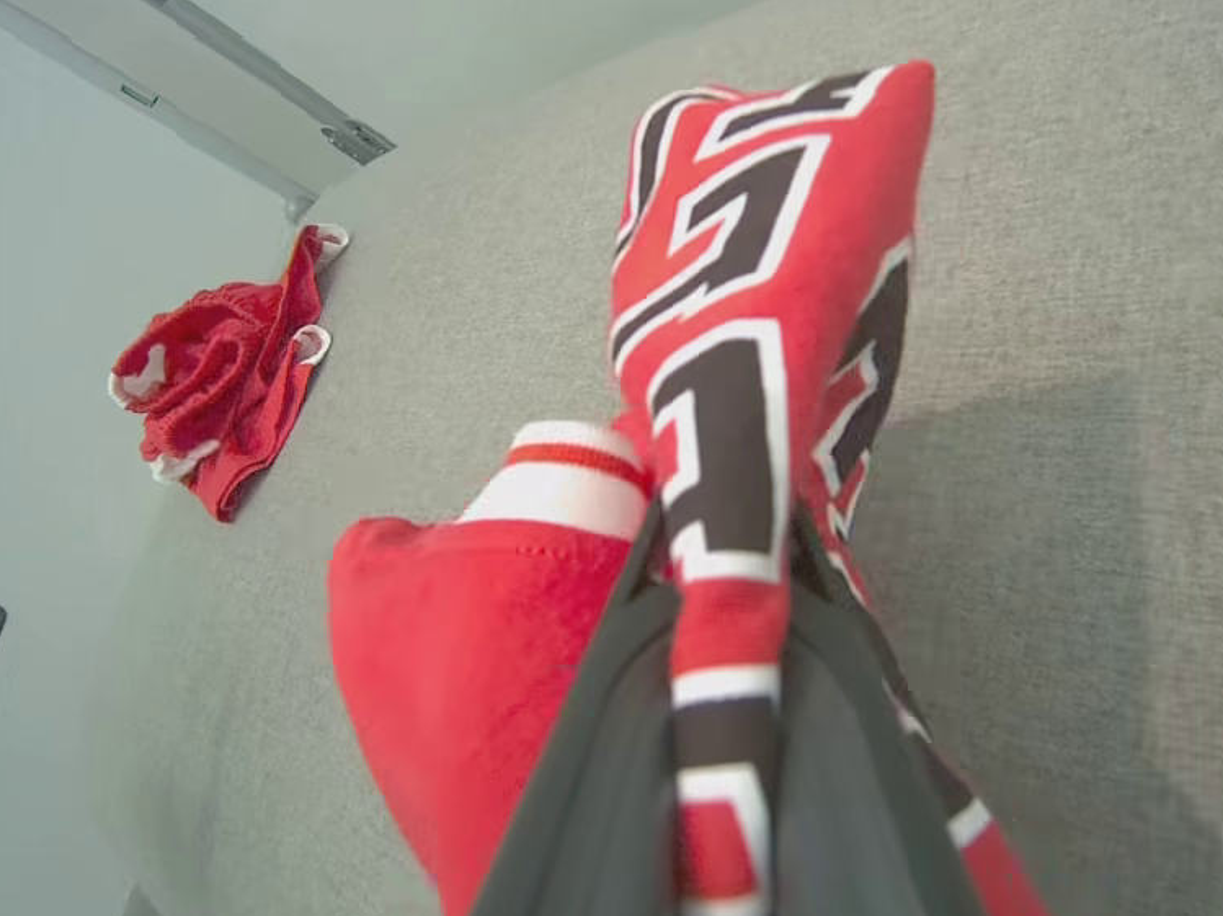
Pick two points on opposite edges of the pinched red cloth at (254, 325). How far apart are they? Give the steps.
Real size ≈ 18.5 cm
Endpoints: (151, 472), (326, 225)
Size in the image = √((326 − 151)² + (472 − 225)²) = 303 px
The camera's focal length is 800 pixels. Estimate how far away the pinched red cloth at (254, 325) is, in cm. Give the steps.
Distance = focal length × real size ÷ size in the image = 800 × 18.5 ÷ 303 = 48.8 cm
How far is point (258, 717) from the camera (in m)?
0.38
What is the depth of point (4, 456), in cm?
80.3
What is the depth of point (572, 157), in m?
0.39
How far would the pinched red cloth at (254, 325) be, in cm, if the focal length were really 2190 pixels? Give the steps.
Distance = focal length × real size ÷ size in the image = 2190 × 18.5 ÷ 303 = 133.7 cm
